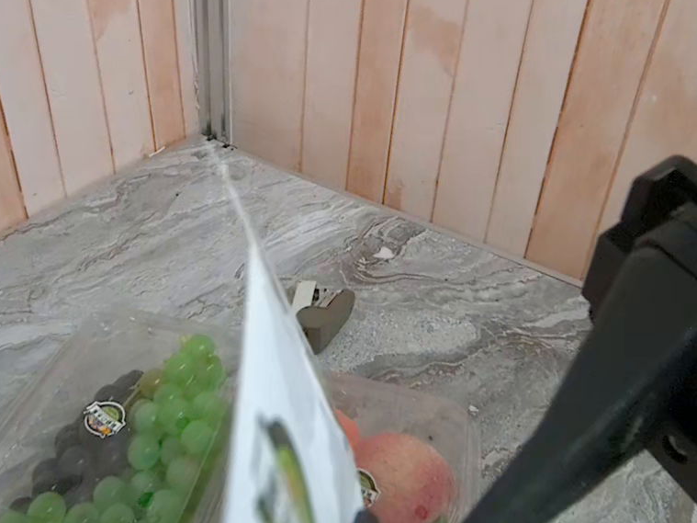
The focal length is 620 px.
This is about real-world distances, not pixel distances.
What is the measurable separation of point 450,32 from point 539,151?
149mm

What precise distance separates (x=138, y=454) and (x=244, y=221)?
0.970 feet

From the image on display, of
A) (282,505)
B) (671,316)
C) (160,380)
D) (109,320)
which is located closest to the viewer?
(282,505)

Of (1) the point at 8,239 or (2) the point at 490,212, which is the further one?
(2) the point at 490,212

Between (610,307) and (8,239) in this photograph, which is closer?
(610,307)

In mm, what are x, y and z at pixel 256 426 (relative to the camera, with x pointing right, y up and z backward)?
(-10, -16, -69)

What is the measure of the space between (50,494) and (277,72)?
543 millimetres

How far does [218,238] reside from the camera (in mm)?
614

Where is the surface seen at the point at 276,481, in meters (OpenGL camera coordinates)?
(-0.008, -0.022, -0.070)

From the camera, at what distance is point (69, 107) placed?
2.126 feet

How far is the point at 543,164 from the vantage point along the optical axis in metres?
0.64

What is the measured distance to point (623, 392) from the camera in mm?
123

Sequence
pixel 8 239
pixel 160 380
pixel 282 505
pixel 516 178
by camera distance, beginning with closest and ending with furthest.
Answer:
pixel 282 505 → pixel 160 380 → pixel 8 239 → pixel 516 178

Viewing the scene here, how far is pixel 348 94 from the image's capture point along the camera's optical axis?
72.1 centimetres

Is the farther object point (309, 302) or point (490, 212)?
point (490, 212)

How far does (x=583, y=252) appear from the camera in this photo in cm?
65.9

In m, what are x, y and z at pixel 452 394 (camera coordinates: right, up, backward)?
(0.078, -0.092, -0.481)

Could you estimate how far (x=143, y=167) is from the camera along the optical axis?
2.321ft

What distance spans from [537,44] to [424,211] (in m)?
0.23

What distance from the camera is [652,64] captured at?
545 mm

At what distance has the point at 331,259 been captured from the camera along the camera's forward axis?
598mm

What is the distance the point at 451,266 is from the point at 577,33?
0.24 meters

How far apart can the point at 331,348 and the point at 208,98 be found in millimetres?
437
